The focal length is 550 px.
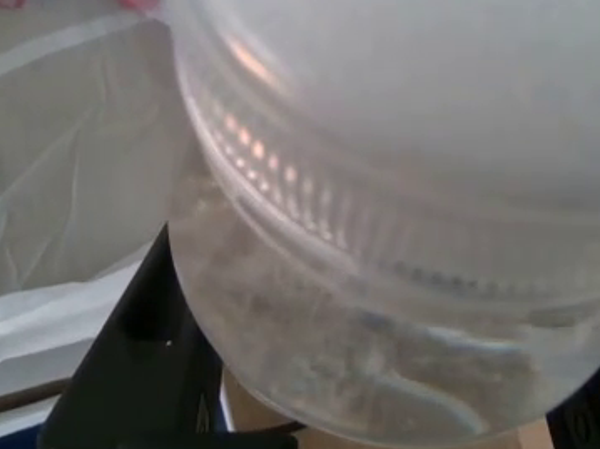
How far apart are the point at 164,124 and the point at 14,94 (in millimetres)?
67

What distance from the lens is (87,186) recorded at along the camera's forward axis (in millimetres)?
242

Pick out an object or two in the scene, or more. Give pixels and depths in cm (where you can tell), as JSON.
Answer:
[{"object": "shopping bag", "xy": [2, 234], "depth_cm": 21.9}, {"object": "water bottle", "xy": [453, 151]}]

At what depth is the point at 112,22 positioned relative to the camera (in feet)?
0.91

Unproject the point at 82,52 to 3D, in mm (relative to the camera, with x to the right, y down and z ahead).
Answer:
(-105, -84, 263)

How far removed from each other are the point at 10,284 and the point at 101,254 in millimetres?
35

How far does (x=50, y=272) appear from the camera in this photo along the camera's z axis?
0.725ft

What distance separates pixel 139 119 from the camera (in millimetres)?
266

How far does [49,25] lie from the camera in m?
0.26

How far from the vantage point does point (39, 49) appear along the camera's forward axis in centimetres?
25.1

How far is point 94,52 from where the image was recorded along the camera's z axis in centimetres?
26.6

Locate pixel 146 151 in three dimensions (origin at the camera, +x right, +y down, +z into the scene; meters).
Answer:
(-0.073, -0.036, 0.262)

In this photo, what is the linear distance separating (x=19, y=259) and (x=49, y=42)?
0.350 feet

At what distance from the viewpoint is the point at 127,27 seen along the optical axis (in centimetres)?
28.0
